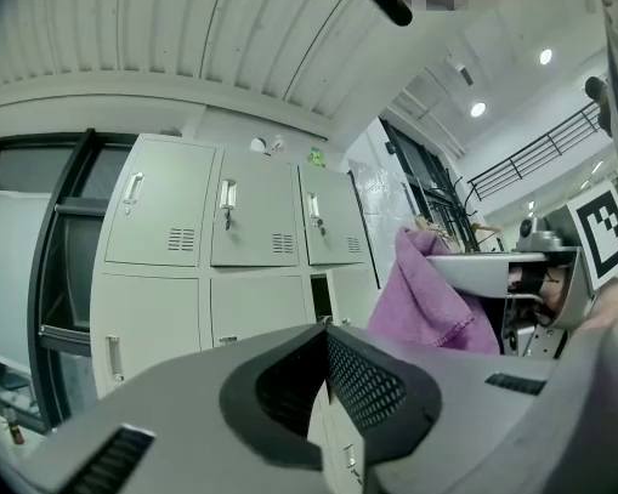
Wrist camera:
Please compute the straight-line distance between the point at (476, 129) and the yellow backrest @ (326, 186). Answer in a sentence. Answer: I can't answer that: there isn't a yellow backrest in the photo.
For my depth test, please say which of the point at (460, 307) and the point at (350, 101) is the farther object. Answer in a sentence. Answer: Between the point at (350, 101) and the point at (460, 307), the one that lies farther from the camera is the point at (350, 101).
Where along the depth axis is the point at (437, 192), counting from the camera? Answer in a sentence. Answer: Seen from the camera, the point at (437, 192) lies at a depth of 10.3 ft.
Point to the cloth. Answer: (426, 302)
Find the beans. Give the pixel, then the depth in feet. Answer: The camera can't see the beans from here.
